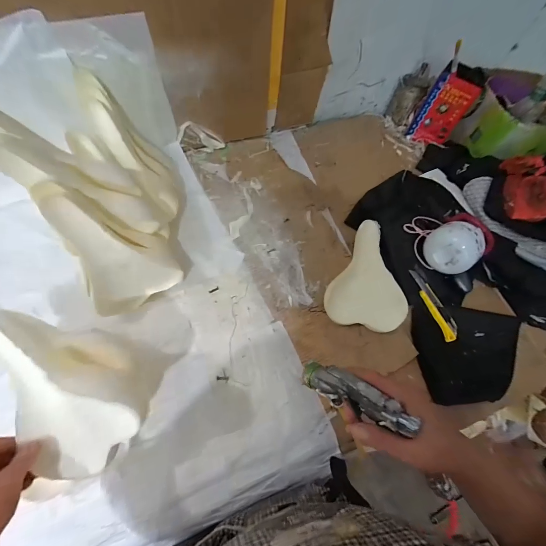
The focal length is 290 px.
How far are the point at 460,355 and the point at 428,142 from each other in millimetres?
639

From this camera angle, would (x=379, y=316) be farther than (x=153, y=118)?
No

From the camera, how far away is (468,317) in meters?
0.643

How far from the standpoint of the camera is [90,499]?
470 millimetres

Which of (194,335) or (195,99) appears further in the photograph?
(195,99)

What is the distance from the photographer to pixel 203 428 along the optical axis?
0.530 meters

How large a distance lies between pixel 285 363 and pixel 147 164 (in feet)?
1.687

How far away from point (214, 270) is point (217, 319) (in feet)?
0.373

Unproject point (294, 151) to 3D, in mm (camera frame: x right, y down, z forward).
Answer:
(61, -343, 818)

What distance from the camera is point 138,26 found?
52.8cm

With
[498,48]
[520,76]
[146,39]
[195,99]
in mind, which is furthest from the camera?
[498,48]

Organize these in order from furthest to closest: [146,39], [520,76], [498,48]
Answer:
1. [498,48]
2. [520,76]
3. [146,39]

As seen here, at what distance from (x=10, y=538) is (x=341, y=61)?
123.1cm

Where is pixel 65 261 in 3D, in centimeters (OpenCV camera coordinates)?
(-46.9, -2.6, 65.2)

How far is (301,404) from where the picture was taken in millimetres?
547

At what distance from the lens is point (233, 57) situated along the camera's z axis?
1.979 ft

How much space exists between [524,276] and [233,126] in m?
0.846

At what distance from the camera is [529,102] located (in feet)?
2.344

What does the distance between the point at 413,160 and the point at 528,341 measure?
0.548 m

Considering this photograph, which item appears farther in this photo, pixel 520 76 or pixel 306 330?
pixel 520 76

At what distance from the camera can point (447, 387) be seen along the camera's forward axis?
1.908 ft

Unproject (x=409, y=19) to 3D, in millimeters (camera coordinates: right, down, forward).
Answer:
(357, -663, 756)

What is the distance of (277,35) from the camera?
0.625 m
